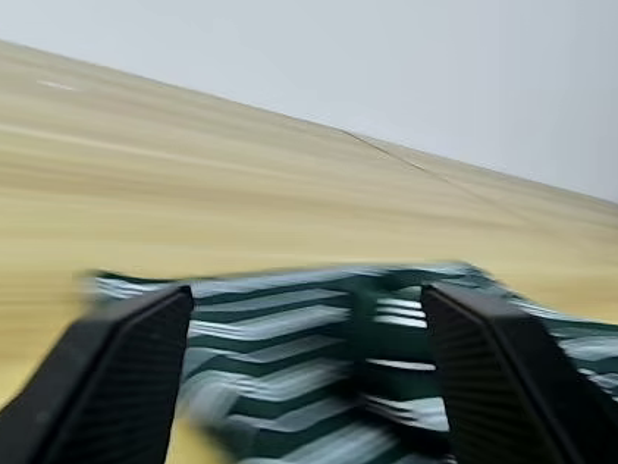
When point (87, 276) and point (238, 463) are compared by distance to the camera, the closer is point (238, 463).
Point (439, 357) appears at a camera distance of 9.2 centimeters.
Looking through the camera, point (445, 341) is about 8.7 centimeters away.
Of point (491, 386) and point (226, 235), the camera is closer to point (491, 386).
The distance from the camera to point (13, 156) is 28.1 centimeters.
